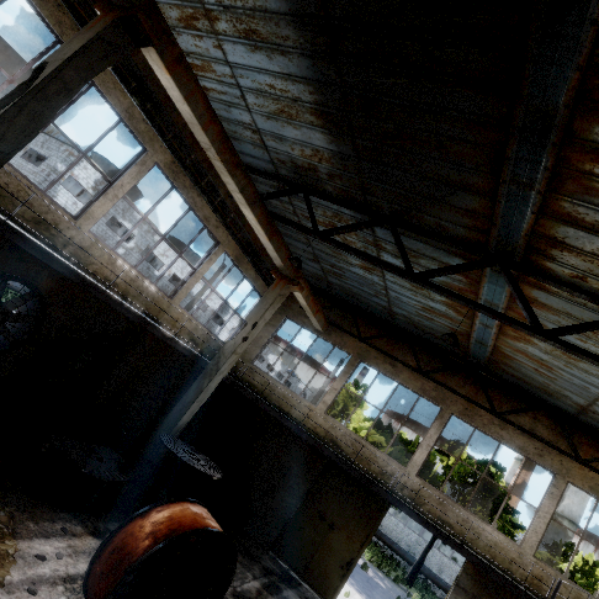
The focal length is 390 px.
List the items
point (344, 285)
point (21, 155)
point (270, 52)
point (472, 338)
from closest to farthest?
point (270, 52) → point (472, 338) → point (344, 285) → point (21, 155)

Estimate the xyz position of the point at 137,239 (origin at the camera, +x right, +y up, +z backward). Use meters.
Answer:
(-14.62, 5.32, -38.25)

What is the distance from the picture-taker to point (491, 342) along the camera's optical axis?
39.8 ft

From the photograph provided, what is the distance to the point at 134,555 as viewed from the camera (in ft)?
18.6

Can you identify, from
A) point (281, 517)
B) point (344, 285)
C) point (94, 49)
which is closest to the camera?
point (94, 49)

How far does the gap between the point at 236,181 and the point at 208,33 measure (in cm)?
296

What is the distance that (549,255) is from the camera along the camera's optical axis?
24.9 feet

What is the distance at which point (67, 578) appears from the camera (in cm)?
664

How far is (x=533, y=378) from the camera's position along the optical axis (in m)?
12.2

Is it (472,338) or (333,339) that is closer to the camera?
(472,338)

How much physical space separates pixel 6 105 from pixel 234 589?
10.9 metres

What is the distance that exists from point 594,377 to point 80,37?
13.3 metres

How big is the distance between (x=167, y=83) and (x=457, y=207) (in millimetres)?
6224

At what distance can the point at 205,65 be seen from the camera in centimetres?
991

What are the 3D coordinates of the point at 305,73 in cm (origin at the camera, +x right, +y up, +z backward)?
(16, 439, -802)

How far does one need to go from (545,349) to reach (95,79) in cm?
1308

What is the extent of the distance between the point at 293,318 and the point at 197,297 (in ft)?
20.1

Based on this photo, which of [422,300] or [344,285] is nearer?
[422,300]

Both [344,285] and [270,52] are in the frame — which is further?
[344,285]

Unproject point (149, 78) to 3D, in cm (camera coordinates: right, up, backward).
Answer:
(-363, 543, -1053)

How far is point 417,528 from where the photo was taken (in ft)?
106

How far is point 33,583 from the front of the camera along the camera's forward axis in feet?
20.2

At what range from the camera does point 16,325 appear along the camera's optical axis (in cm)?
1113
